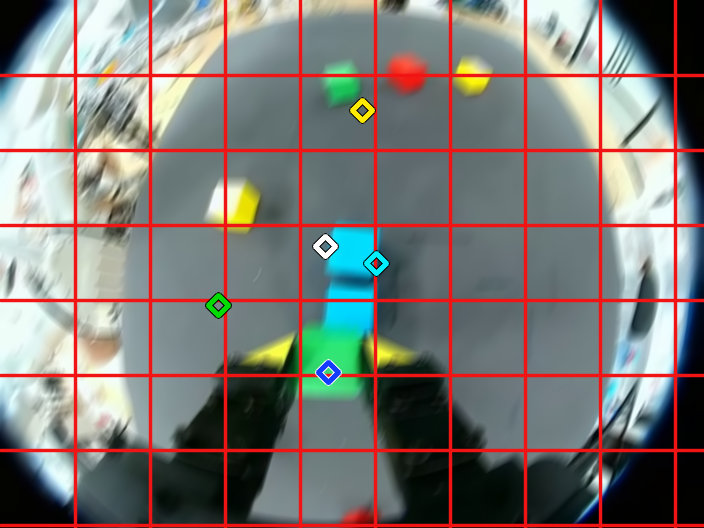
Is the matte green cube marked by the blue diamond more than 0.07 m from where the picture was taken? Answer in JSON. {"answer": true}
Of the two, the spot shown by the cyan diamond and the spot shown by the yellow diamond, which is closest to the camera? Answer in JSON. {"answer": "spot shown by the cyan diamond"}
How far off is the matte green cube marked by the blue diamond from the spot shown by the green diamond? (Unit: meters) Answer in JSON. {"answer_m": 0.136}
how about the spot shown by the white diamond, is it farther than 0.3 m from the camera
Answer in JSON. {"answer": false}
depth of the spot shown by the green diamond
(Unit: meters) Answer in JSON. {"answer_m": 0.186}
